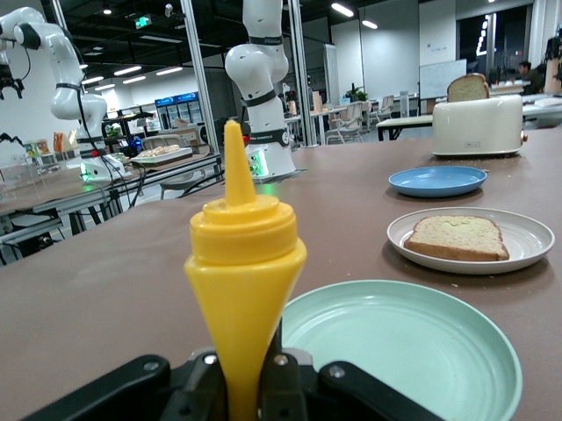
### If this photo were rotated a quarter turn clockwise, would the white toaster end up above or below the yellow squeeze bottle located at (244,263)?
below

### Scanning this photo from bottom to top, which do you reach first, the yellow squeeze bottle located at (244,263) or the white toaster?
the yellow squeeze bottle

### If a ripple spread out evenly in all directions from the camera, which object would it pass second, the white toaster or the yellow squeeze bottle located at (244,263)?
the white toaster

### Which side edge of the frame is the white toaster closest to: left or right?
right

### In OpenGL-style texture coordinates with v = 0 at the bottom of the image, which has the smaller v, the yellow squeeze bottle located at (244,263) or the white toaster?
the yellow squeeze bottle

### If both were identical tools, which would look larger to this wrist camera, the white toaster or the yellow squeeze bottle located at (244,263)?
the yellow squeeze bottle

